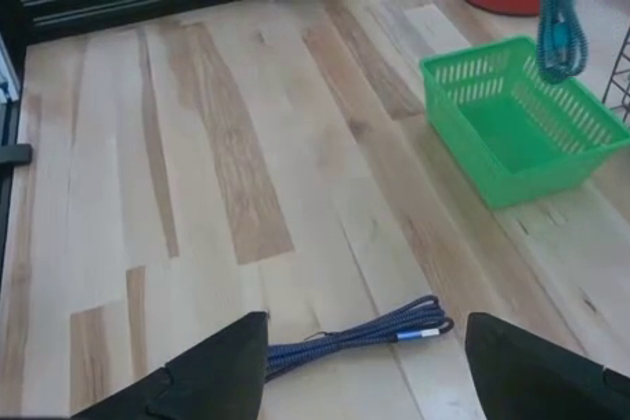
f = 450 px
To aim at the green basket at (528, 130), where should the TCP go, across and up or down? 7.1 inches to the right, 0.6 inches up
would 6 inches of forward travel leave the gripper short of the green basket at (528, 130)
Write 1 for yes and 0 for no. 1
